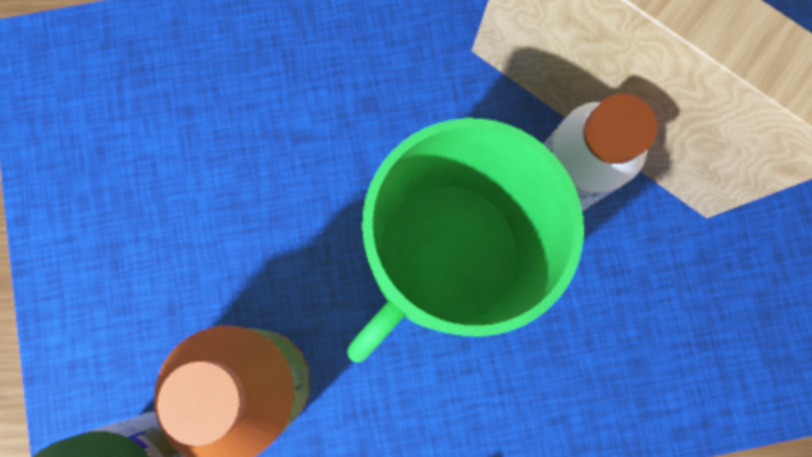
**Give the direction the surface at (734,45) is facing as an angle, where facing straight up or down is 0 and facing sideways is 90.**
0 deg

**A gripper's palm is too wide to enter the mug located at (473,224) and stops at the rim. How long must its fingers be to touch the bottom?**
99 mm

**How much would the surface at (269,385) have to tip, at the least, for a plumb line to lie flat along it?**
31 deg

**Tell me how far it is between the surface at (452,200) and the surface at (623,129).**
115 mm

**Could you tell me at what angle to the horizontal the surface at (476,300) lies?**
0 deg

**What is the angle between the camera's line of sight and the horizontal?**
80 deg

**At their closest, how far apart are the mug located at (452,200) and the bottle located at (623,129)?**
16 mm

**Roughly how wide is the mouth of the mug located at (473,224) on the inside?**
87 mm

